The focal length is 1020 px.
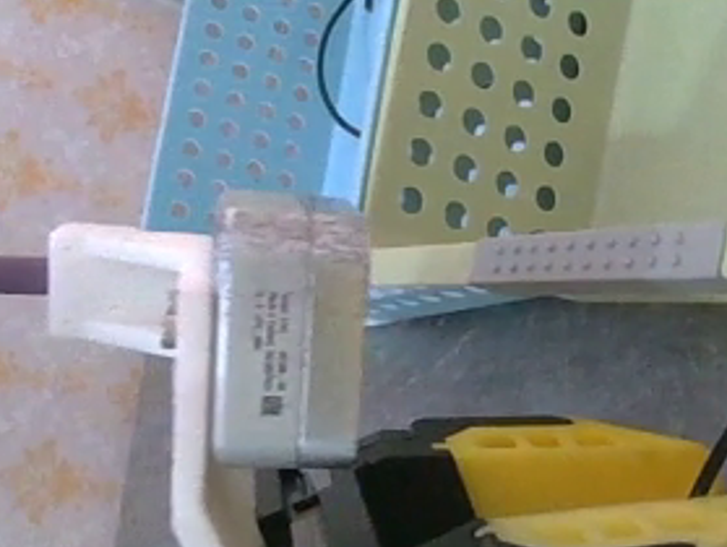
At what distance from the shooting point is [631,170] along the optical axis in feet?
1.06

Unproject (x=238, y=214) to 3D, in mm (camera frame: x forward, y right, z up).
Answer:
(166, -19, 9)

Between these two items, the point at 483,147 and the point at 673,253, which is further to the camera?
the point at 483,147

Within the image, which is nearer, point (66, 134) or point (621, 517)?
point (621, 517)

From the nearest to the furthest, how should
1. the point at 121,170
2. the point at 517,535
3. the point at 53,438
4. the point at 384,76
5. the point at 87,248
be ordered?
the point at 517,535 < the point at 87,248 < the point at 384,76 < the point at 53,438 < the point at 121,170

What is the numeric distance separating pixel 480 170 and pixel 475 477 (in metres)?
0.13

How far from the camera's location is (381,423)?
1.401ft

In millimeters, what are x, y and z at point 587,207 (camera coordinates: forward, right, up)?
(335, 74, 22)

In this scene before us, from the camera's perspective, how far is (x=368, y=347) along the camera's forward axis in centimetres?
45.0

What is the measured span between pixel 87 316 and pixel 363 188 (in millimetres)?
121

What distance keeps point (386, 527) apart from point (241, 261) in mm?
71

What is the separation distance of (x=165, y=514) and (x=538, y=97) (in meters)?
0.39

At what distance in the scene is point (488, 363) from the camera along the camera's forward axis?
371mm

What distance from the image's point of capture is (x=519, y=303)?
0.36 metres

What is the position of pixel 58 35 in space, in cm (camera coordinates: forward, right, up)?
(81.3, -21.7, 17.1)

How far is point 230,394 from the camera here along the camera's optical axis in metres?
0.17

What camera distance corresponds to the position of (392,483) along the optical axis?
20.8 cm

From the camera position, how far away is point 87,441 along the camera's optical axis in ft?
2.52

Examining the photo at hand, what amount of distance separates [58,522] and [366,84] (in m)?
0.41

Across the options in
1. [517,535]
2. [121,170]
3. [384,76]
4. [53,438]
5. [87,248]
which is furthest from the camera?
[121,170]

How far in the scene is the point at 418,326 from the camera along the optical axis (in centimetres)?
42.0

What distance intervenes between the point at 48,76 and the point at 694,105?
60.0 centimetres

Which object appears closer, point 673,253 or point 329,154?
point 673,253
